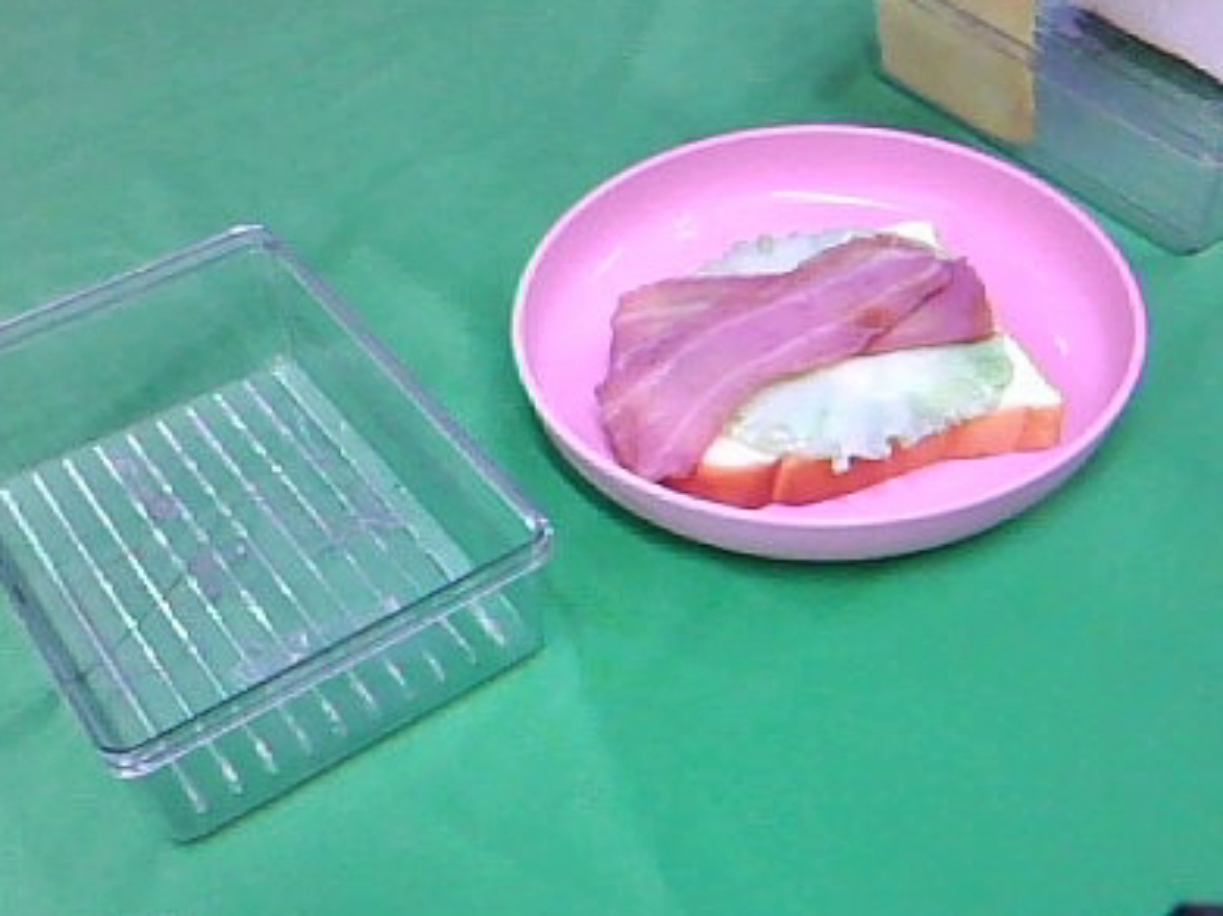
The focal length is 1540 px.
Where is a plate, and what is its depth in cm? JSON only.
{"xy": [705, 198], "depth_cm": 57.8}
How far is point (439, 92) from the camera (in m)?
0.67
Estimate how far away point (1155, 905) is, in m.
0.40
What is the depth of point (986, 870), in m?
0.41
